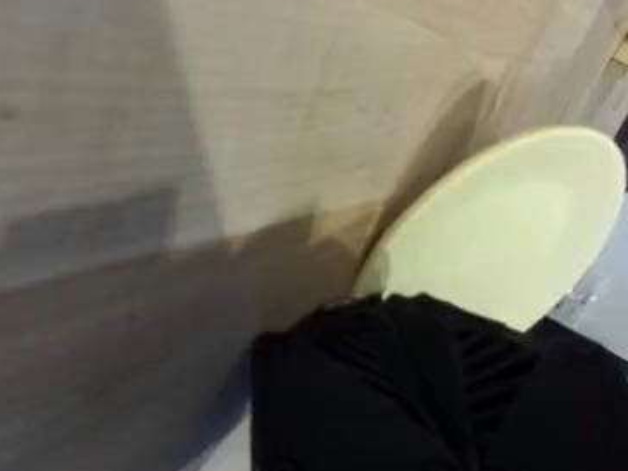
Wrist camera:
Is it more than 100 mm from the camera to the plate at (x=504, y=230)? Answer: Yes
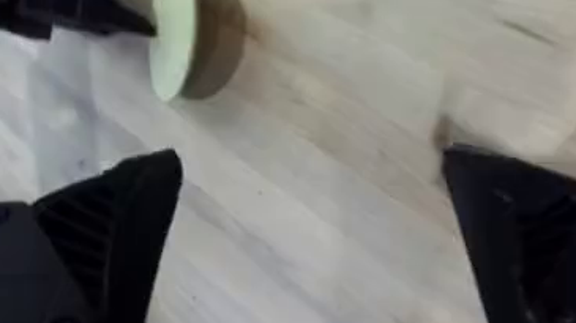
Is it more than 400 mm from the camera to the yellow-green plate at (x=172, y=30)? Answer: Yes
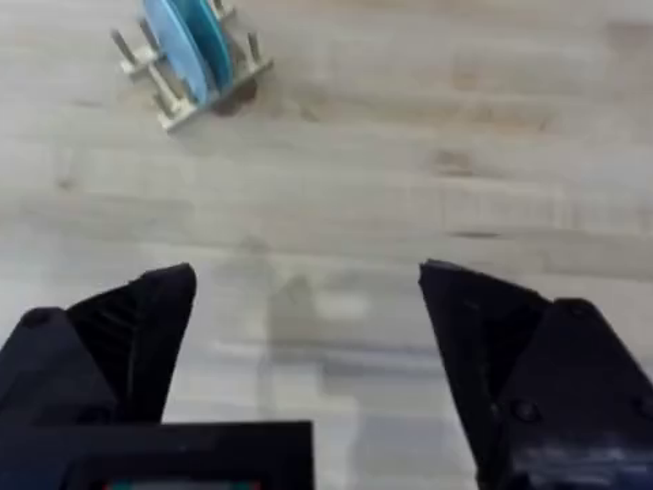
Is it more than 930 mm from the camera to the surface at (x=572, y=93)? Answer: No
